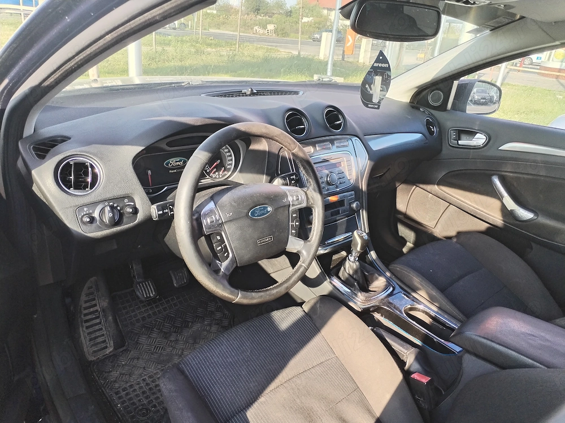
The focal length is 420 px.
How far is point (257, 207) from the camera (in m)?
0.87
